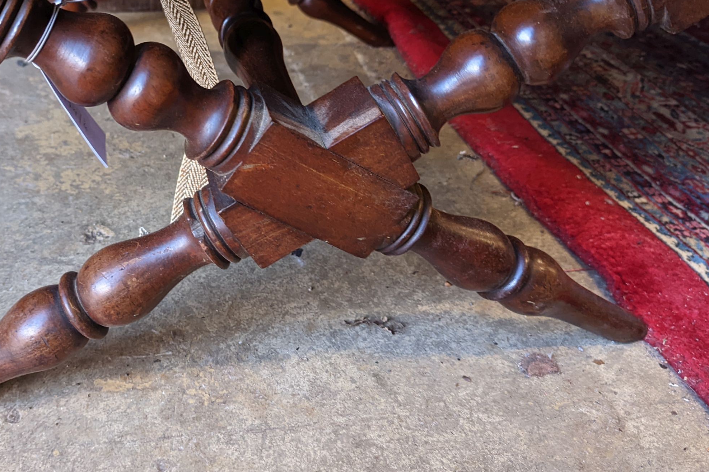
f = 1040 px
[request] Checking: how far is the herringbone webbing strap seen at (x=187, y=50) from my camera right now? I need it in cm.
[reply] 68.3 cm
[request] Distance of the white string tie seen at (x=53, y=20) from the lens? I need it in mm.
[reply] 470 mm
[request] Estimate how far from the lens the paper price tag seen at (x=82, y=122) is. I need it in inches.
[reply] 21.9 in
